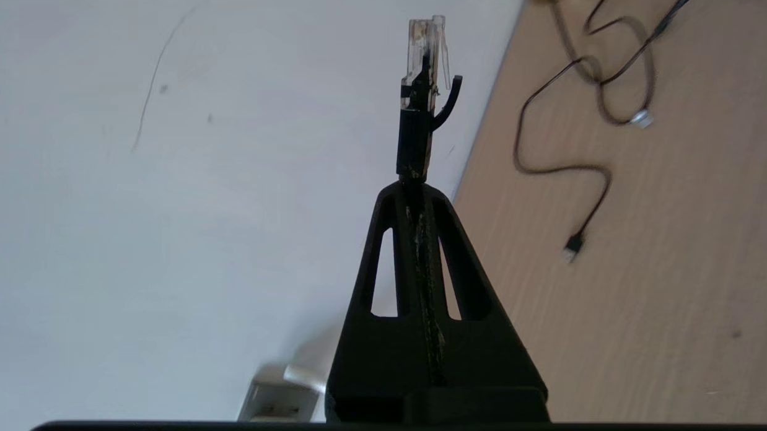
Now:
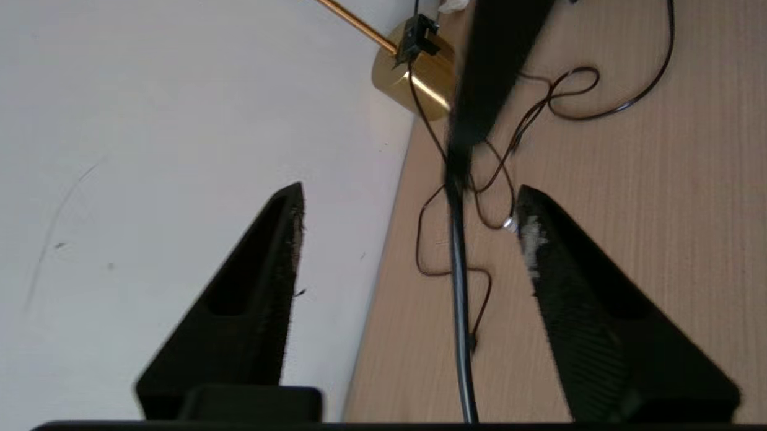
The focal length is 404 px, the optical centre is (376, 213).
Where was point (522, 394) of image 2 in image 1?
[634, 297]
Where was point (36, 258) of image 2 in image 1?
[140, 100]
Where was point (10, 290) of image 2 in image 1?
[118, 129]
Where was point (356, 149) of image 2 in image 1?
[459, 28]
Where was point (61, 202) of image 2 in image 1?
[162, 44]
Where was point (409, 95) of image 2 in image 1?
out of view
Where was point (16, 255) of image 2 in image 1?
[123, 94]
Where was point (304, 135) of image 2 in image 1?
[407, 3]
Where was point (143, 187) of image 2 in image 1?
[241, 38]
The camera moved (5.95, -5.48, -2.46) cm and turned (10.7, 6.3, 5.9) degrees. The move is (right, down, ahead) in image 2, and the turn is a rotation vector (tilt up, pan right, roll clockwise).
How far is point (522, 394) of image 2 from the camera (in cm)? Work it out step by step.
Match in image 1: (634, 297)
Lens distortion: small
Without the rotation = (634, 297) rotated by (-10.7, -6.3, -5.9) degrees = (597, 346)
Disparity in x = 597 - 522 = 75 px
Pixels from centre = 597 - 376 = 221 px
Depth = (focal length * move right - pixels from centre * move ahead) / disparity = (404 * 5.95 - 221 * (-2.46)) / 75 = (2403.8 - (-543.66)) / 75 = 2947.46 / 75 = 39.3 cm
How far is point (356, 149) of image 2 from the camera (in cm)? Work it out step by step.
Match in image 1: (459, 28)
Lens distortion: small
Without the rotation = (459, 28) rotated by (-10.7, -6.3, -5.9) degrees = (396, 110)
Disparity in x = 396 - 356 = 40 px
Pixels from centre = 396 - 376 = 20 px
Depth = (focal length * move right - pixels from centre * move ahead) / disparity = (404 * 5.95 - 20 * (-2.46)) / 40 = (2403.8 - (-49.2)) / 40 = 2453 / 40 = 61.3 cm
